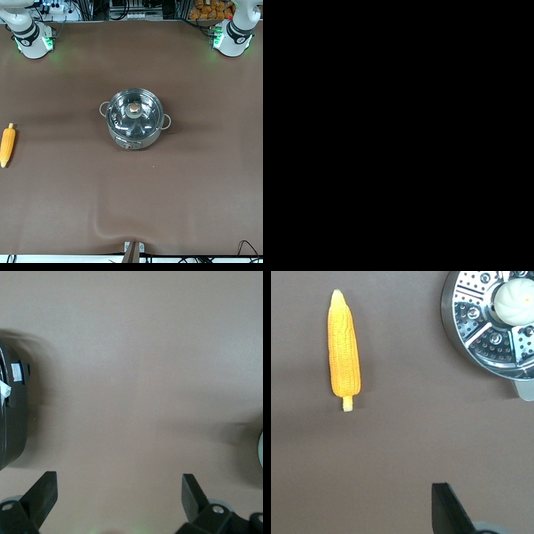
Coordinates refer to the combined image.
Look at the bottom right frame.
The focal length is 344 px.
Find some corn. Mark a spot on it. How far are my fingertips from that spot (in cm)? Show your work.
Where the fingertips would meet: at (331, 489), depth: about 16.4 cm
Corn: at (344, 356), depth: about 57.0 cm
Ahead = object depth - fingertip depth = 57.0 - 16.4 = 40.6 cm
Right of the fingertips: about -0.5 cm
Down from the fingertips: about -7.3 cm
Distance = sqrt(ahead^2 + right^2 + down^2) = sqrt(40.6^2 + (-0.5)^2 + (-7.3)^2) = 41.3 cm
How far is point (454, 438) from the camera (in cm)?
63.3
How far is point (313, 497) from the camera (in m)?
0.65
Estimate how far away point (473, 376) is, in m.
0.61
